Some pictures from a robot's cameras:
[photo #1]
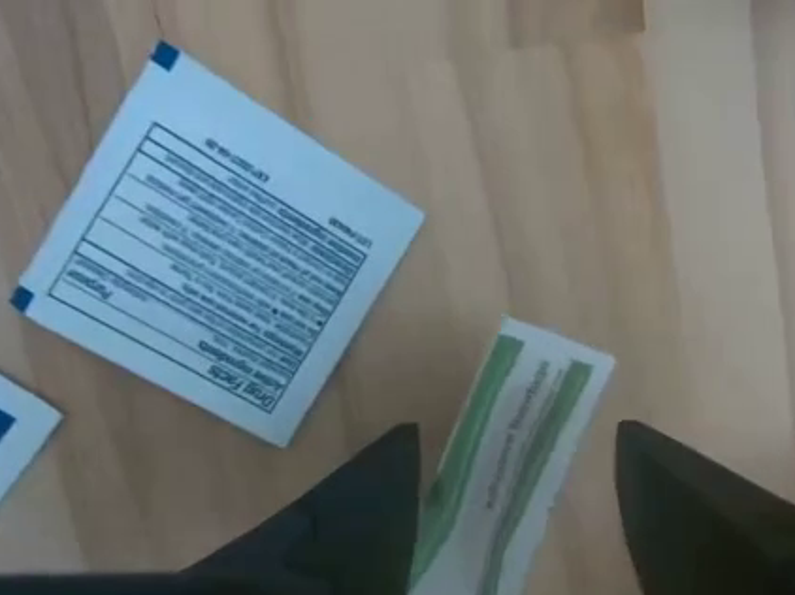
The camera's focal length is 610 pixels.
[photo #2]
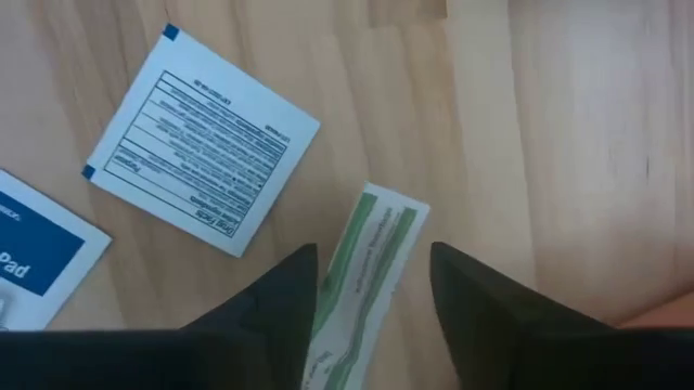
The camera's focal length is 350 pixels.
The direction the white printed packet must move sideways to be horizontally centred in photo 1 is right.
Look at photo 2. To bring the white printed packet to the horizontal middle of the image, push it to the right.
